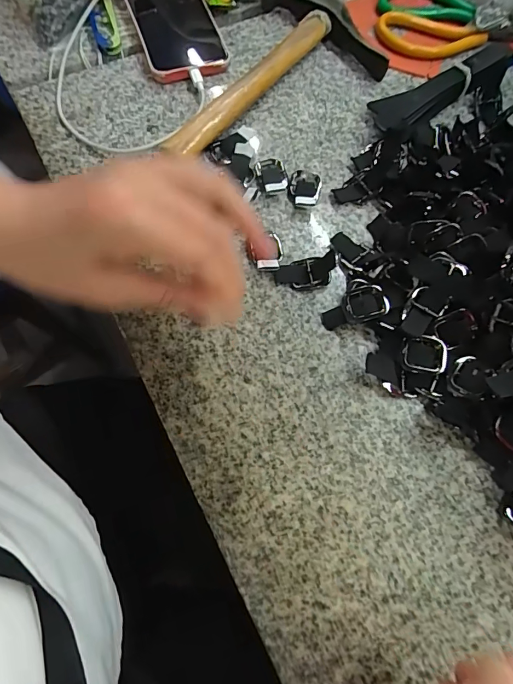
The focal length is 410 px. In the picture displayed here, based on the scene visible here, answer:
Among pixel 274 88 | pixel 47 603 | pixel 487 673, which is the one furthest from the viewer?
pixel 274 88

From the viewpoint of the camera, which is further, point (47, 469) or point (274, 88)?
point (274, 88)

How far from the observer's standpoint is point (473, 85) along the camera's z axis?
0.371 meters

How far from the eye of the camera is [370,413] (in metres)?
0.278

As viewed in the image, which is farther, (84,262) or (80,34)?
(80,34)

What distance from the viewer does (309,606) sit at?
238 mm

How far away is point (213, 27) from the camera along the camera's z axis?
426 millimetres

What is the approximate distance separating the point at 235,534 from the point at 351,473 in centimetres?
8.2

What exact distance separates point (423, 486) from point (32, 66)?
479 mm

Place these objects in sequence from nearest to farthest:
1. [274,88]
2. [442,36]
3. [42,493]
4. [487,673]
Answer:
[487,673]
[42,493]
[274,88]
[442,36]

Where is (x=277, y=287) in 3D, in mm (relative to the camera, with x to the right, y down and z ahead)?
(16, -41, 306)

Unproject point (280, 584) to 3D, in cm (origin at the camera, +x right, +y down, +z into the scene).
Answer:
(1.3, 14.2, 24.1)

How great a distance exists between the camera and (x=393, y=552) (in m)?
0.251

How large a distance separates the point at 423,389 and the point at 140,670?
0.348 m

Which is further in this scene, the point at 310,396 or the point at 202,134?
the point at 202,134

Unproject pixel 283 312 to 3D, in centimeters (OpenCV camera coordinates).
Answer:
(1.9, -2.2, 30.0)

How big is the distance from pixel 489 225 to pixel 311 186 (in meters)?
0.132

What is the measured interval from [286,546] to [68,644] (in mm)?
138

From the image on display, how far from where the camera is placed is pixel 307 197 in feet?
1.058

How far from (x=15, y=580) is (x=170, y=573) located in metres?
0.220

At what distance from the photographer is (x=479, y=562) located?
252mm

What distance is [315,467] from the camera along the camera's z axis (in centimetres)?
26.4

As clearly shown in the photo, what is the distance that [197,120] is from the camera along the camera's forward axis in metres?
0.333
